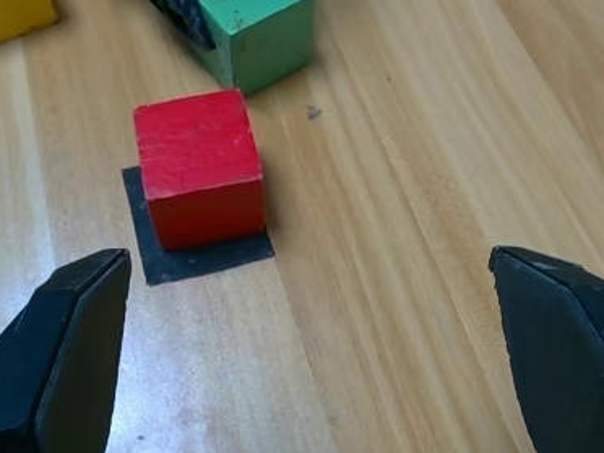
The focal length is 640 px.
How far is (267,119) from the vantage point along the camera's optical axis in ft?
0.896

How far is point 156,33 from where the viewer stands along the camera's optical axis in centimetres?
29.2

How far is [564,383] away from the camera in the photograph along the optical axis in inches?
3.83

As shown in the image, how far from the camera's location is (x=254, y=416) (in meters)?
0.212

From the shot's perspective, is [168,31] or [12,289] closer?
[12,289]

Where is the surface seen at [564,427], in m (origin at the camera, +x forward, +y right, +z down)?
(0.097, 0.039, 0.030)

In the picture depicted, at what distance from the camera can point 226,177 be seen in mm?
214

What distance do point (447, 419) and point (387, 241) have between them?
0.069 m

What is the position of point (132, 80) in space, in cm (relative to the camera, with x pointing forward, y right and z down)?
(27.8, -7.5, -6.4)

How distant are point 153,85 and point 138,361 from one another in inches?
4.89

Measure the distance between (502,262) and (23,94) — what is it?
226mm

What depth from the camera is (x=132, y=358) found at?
0.219 metres

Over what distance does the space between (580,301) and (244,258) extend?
157mm

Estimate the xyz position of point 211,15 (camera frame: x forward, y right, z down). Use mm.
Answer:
(247, -35, -82)

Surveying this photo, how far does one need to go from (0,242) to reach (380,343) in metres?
0.147

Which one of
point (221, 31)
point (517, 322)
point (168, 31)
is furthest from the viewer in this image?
point (168, 31)

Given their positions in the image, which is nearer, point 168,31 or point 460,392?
point 460,392

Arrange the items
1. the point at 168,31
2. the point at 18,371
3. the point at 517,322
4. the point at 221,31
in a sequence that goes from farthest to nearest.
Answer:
1. the point at 168,31
2. the point at 221,31
3. the point at 517,322
4. the point at 18,371

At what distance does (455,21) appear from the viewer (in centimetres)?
30.7

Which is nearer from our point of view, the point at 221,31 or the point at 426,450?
the point at 426,450

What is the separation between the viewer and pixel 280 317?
230mm

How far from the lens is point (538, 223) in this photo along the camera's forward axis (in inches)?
10.11

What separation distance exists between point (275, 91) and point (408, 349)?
125 mm
